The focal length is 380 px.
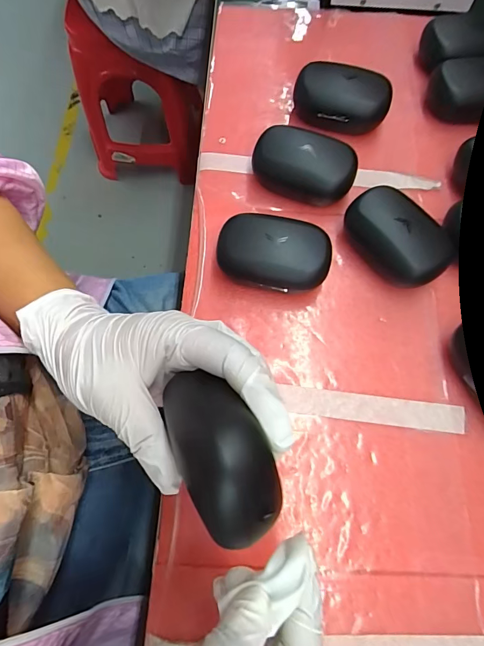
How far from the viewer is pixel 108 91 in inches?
52.46

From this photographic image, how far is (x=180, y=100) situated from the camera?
3.333ft

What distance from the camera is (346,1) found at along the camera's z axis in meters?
0.415

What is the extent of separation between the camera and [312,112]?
342mm

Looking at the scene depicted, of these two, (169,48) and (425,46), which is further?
(169,48)

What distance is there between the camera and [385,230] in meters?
0.279

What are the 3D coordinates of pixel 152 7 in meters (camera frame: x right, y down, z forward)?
(-0.184, -0.648, 0.780)

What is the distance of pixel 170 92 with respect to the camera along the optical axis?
0.991 m

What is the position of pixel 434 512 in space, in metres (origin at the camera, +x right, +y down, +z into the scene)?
(0.127, 0.125, 0.250)

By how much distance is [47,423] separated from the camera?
0.260m

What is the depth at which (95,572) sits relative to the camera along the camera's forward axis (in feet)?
1.022

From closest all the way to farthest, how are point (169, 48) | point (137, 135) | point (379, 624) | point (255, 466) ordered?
1. point (255, 466)
2. point (379, 624)
3. point (169, 48)
4. point (137, 135)

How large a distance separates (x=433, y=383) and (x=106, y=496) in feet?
0.899

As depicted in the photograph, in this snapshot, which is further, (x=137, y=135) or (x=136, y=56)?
(x=137, y=135)

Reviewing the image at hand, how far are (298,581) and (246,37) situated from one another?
490mm

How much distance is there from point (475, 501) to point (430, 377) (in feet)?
0.279

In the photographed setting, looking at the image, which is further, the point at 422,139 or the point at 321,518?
the point at 422,139

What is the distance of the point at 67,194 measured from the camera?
1271 millimetres

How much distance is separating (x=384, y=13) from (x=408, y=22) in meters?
0.029

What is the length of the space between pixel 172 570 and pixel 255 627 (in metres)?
0.103

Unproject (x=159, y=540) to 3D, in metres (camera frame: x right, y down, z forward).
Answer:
(-0.054, 0.142, 0.247)

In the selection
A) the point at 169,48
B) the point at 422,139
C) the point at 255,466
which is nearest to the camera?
the point at 255,466

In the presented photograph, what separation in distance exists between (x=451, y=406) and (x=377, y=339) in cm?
6.9
